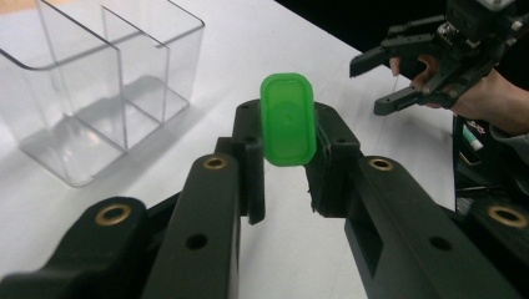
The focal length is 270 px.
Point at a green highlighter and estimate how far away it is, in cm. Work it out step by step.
Pixel: (287, 101)
Endpoints: (288, 74), (288, 165)
Size in pixels = 165 - 74 = 91 px
Physical size: about 3.0 cm
Distance from the camera = focal length * physical size / size in pixels = 270 * 3.0 / 91 = 8.9 cm
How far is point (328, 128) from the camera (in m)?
0.092
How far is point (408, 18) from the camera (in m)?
0.491
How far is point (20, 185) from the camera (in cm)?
17.8
